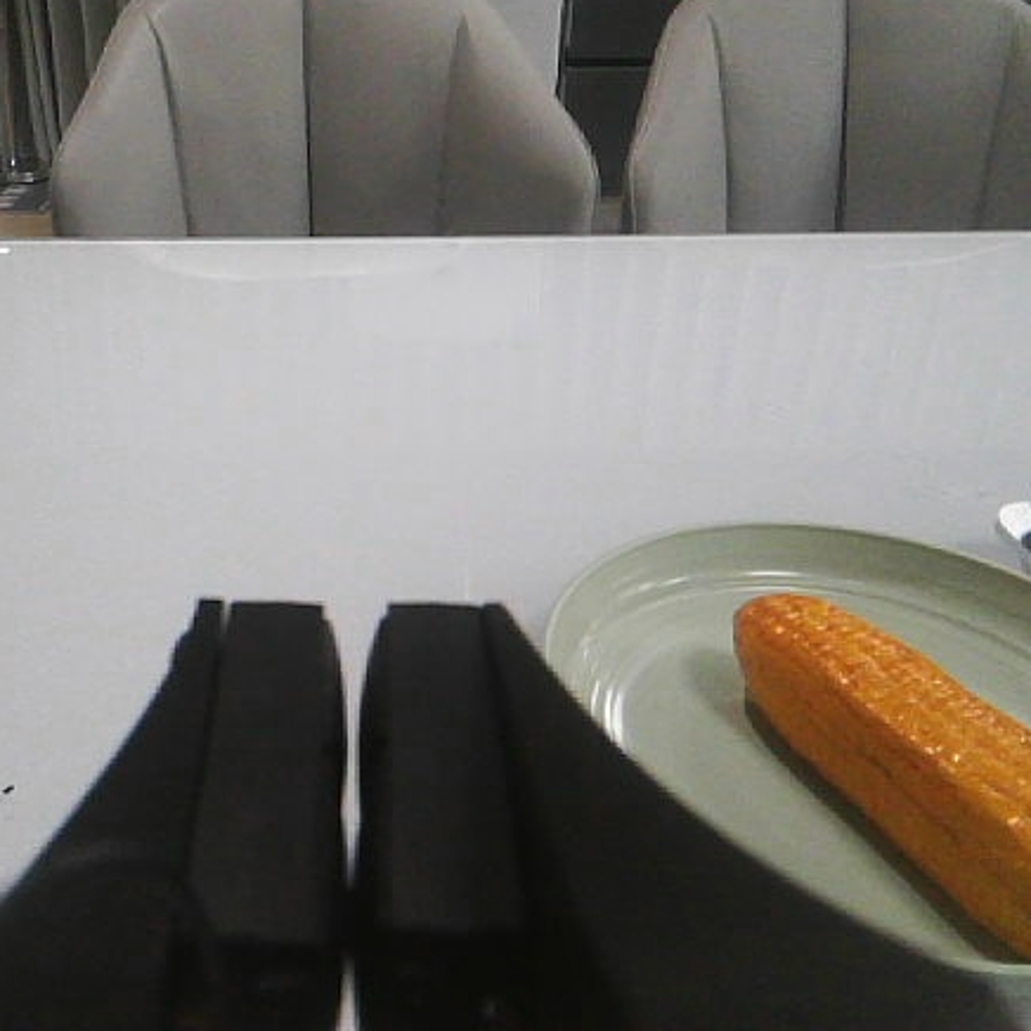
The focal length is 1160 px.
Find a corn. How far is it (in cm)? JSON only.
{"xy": [999, 816], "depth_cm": 28.3}
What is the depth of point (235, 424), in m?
0.582
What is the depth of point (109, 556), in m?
0.470
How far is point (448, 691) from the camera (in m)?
0.098
